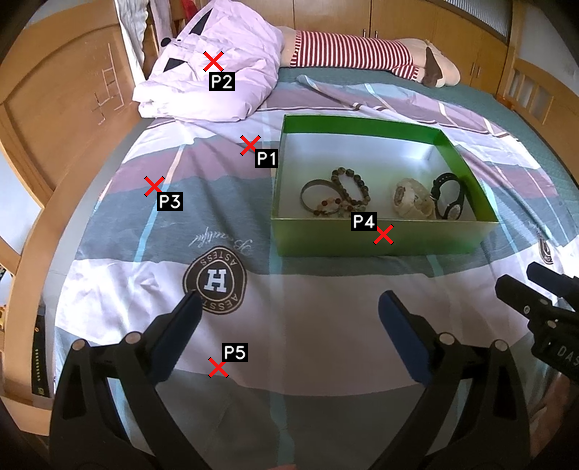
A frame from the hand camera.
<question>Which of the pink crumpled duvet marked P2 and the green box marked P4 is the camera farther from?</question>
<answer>the pink crumpled duvet</answer>
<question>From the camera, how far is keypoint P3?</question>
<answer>about 34.7 cm</answer>
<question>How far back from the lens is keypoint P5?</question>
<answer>about 18.4 cm</answer>
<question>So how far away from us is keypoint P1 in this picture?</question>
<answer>about 39.0 cm</answer>
